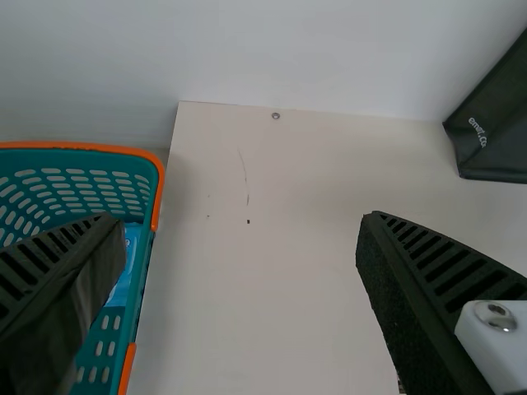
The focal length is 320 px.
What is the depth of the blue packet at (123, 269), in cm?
51.0
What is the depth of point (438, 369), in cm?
6.3
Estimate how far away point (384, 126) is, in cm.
57.8
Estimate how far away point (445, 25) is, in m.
0.44
